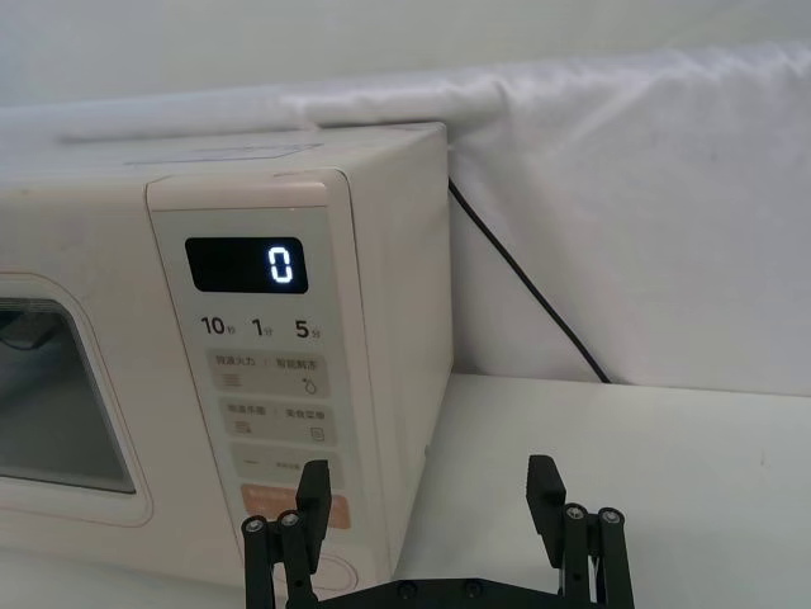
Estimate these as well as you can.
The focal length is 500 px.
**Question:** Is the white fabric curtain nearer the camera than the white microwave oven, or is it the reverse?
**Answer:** The white microwave oven is the nearer one.

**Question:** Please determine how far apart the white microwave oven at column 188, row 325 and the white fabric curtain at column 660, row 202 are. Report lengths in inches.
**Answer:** Somewhere around 14.8 in.

